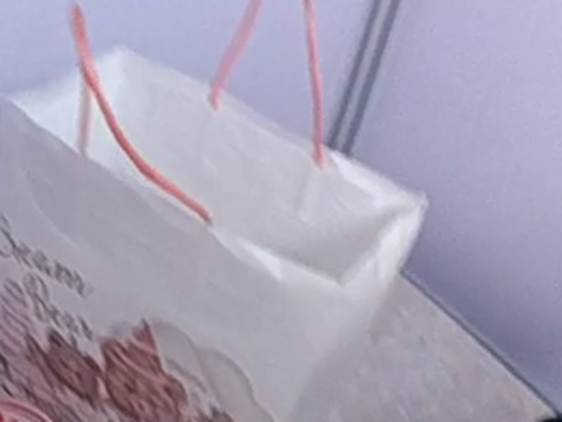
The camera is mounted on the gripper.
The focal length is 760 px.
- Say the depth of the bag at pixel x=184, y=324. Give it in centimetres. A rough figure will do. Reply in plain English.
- Maybe 37 cm.
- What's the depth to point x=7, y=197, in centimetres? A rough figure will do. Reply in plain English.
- Looks like 40 cm.
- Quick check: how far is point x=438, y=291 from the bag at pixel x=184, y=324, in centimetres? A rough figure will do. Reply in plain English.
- My estimate is 59 cm.
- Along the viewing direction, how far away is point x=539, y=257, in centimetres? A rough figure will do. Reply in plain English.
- The camera is 80 cm from point x=539, y=257.
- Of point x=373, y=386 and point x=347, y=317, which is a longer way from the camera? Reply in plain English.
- Point x=373, y=386 is deeper.
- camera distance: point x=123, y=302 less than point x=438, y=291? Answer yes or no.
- yes
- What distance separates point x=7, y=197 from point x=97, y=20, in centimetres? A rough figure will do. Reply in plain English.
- Looks like 27 cm.
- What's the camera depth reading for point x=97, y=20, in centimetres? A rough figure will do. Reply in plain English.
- Looks like 62 cm.
